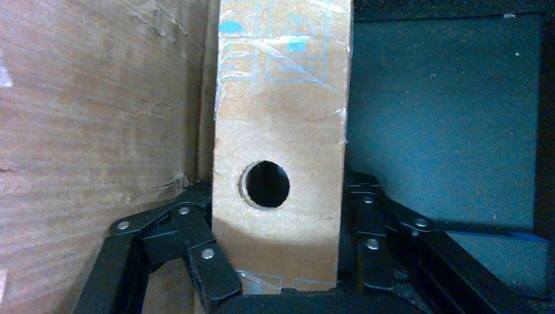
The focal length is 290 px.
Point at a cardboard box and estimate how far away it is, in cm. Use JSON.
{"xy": [284, 57], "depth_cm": 11.6}
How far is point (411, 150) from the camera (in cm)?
19.5
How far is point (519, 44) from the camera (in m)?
0.18
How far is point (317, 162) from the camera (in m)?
0.12
